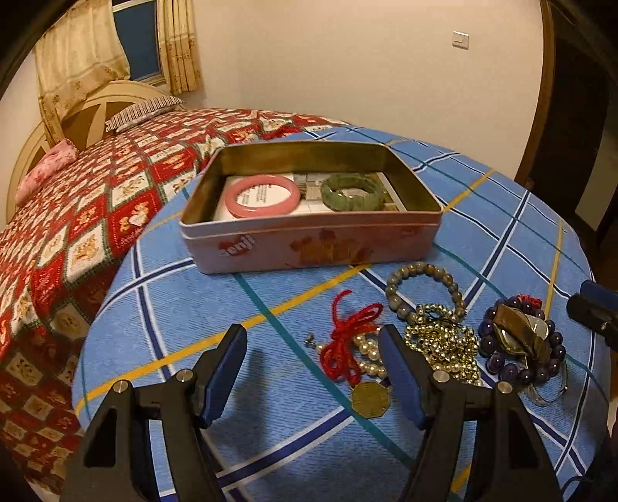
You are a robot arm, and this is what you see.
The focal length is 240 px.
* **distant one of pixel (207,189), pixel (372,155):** pixel (372,155)
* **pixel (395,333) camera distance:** 0.102 m
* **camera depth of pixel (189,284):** 0.162 m
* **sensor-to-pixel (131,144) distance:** 0.639 m
